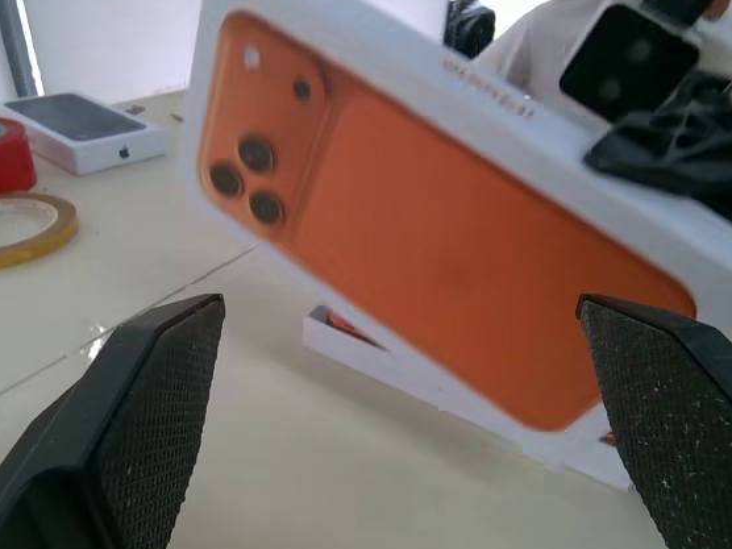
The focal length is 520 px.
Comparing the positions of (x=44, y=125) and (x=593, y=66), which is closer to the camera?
(x=593, y=66)

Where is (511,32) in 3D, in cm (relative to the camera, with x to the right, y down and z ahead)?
(25.7, -42.9, 91.3)

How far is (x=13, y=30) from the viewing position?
2.548 feet

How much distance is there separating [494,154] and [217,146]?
0.102 m

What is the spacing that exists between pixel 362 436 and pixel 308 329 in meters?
0.070

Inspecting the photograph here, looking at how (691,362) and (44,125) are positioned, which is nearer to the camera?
(691,362)

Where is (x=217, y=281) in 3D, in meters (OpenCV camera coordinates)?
(-0.097, 0.004, 0.340)

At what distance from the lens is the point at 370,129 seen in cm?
15.7

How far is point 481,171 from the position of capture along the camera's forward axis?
0.145 m

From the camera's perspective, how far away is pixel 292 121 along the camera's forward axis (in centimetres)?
16.9

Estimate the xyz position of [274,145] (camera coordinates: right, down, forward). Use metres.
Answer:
(-0.031, -0.044, 0.177)

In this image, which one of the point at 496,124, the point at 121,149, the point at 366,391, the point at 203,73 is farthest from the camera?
the point at 121,149

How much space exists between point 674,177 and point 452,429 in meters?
0.161

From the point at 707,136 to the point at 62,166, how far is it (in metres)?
0.514

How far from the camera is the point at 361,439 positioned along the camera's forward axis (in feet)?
0.789

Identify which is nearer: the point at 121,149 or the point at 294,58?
the point at 294,58

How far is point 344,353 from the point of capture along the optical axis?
0.280 metres

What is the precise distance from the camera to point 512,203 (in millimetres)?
144

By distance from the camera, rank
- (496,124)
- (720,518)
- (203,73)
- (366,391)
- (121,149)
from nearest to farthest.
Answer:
(720,518)
(496,124)
(203,73)
(366,391)
(121,149)

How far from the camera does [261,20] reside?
0.508 feet

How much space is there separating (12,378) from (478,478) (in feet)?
0.755

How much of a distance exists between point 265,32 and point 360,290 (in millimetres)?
91

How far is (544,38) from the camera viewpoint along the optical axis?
874mm
